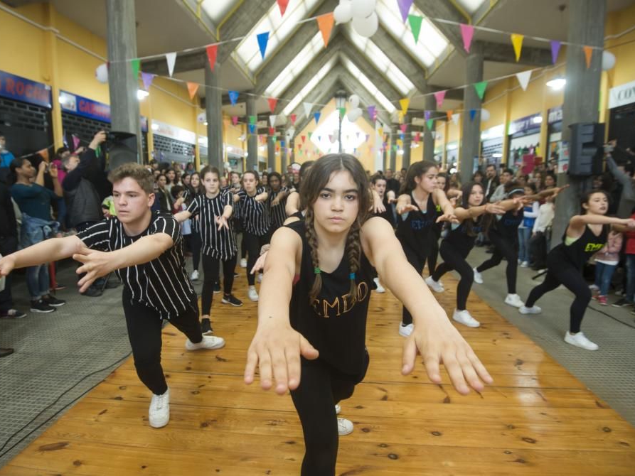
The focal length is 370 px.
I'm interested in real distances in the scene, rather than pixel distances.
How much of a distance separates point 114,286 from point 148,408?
342cm

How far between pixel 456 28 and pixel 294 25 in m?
6.29

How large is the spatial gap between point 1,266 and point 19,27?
27.3ft

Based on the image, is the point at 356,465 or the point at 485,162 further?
the point at 485,162

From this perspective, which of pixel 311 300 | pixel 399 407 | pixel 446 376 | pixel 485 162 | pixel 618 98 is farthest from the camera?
pixel 485 162

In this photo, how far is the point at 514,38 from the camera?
5944mm

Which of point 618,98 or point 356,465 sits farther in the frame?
point 618,98

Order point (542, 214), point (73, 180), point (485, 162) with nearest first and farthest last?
1. point (73, 180)
2. point (542, 214)
3. point (485, 162)

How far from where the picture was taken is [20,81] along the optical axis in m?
7.02

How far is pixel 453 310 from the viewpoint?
4340mm

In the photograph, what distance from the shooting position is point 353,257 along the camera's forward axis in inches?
58.5

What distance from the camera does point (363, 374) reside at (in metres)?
1.67

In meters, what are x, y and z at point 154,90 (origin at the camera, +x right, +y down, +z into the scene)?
(-5.64, -5.10, 12.63)

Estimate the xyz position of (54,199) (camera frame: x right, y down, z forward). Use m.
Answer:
(-3.69, -0.54, 5.09)

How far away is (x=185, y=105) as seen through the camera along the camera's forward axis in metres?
15.1

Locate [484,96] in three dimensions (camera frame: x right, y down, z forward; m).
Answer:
(7.29, -6.20, 16.24)

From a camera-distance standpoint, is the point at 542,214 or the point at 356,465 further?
the point at 542,214

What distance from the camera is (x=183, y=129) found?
14868mm

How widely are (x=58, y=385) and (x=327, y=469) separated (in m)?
2.33

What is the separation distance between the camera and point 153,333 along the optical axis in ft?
6.82

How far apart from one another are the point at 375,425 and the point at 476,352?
4.89 feet

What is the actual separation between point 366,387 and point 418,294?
67.1 inches

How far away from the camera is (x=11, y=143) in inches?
270
